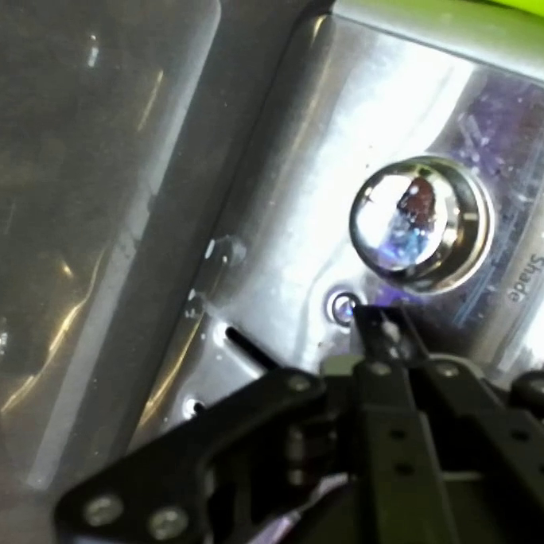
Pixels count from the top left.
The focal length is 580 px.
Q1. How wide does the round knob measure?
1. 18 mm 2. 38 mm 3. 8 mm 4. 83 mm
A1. 2. 38 mm

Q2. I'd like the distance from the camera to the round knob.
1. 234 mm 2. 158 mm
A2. 2. 158 mm

